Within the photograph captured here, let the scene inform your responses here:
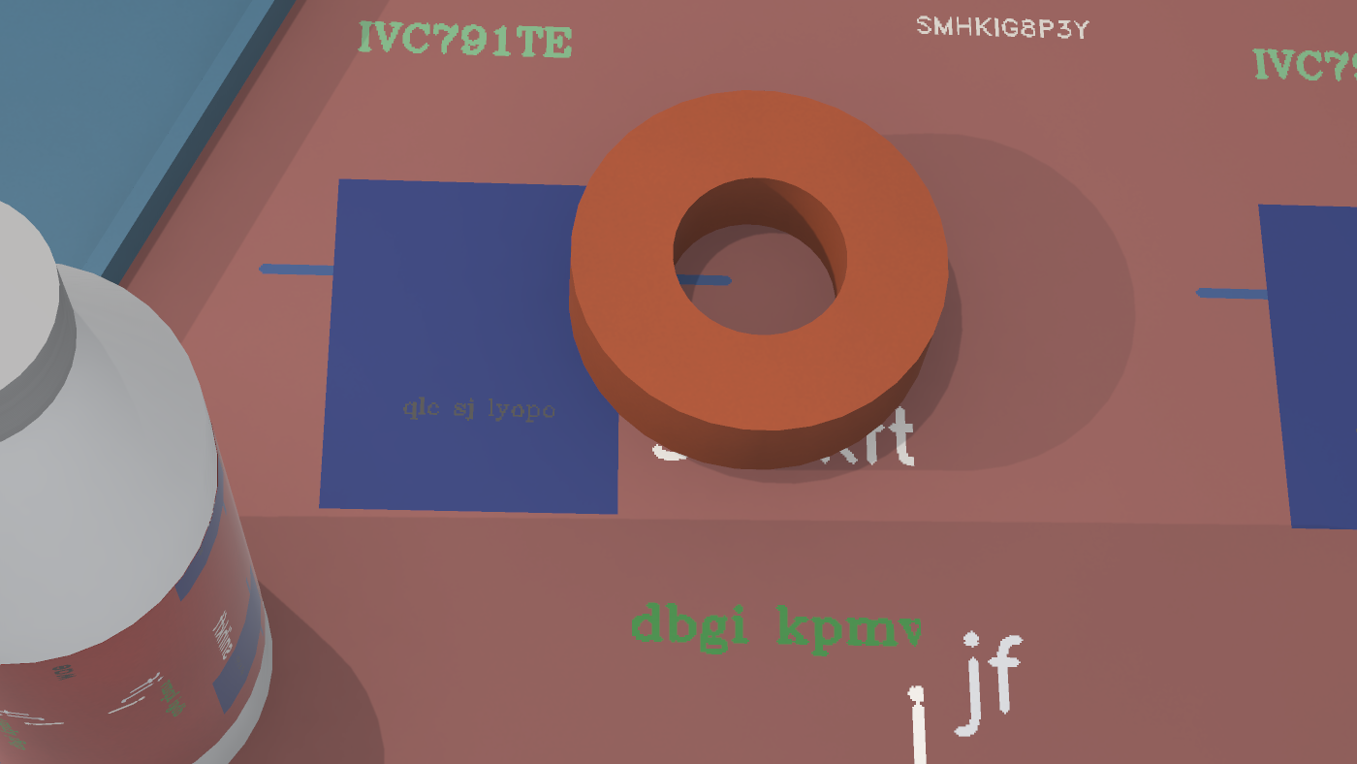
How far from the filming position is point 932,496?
18.17 inches

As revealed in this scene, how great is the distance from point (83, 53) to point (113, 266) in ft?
0.16

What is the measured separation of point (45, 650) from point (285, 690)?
99 mm

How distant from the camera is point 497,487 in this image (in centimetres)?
45.7

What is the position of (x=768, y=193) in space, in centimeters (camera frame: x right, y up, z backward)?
(1.7, 3.5, -46.9)

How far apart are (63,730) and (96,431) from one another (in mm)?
73

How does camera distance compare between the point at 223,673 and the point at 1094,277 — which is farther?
the point at 1094,277

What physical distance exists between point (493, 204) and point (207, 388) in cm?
6.5

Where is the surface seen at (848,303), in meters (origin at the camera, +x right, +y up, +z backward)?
(0.031, 0.014, -0.455)

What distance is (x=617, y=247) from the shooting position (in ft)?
1.50

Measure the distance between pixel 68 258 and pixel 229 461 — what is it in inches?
1.98

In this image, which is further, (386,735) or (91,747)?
(386,735)

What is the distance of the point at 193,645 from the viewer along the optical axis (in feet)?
1.24

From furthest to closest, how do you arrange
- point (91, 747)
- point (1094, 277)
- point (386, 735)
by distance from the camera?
point (1094, 277), point (386, 735), point (91, 747)

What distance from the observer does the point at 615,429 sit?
0.46 metres

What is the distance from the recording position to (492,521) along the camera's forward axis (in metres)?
0.46

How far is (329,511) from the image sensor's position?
453 mm

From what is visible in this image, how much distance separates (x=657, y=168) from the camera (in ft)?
1.52

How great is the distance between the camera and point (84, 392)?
0.32m

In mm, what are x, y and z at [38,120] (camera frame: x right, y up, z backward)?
(-122, 50, -478)

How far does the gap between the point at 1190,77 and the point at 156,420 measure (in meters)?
0.25

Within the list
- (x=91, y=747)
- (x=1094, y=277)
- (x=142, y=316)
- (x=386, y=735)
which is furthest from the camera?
(x=1094, y=277)
